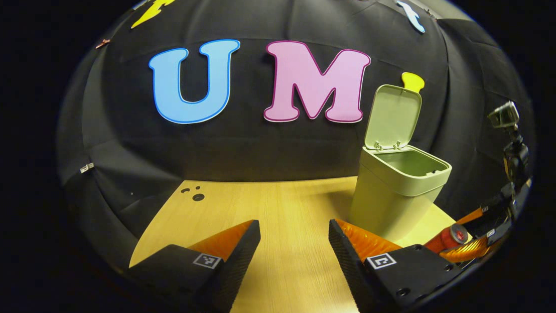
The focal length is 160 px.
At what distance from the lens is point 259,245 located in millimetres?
370

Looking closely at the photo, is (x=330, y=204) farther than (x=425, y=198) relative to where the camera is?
Yes

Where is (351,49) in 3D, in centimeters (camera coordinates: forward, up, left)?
(38.2, 40.5, -23.5)

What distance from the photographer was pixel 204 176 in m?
0.62

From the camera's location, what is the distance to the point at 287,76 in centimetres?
42.5

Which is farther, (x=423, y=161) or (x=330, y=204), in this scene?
(x=330, y=204)

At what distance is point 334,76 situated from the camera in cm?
43.0

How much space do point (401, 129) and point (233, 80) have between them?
521 millimetres

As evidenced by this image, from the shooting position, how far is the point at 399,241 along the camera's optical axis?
0.31m

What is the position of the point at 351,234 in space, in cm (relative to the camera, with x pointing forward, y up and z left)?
(10.7, -7.3, -5.8)

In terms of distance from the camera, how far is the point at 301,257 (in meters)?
0.33

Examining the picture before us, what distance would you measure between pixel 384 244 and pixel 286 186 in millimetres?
581

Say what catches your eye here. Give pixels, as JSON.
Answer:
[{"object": "can", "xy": [447, 238]}]

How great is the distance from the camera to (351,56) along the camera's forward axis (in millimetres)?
394

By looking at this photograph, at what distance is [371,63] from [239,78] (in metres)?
0.46

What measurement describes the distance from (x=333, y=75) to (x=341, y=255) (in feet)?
1.71

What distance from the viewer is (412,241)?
0.952ft

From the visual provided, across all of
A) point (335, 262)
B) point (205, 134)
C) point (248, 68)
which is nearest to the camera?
point (335, 262)
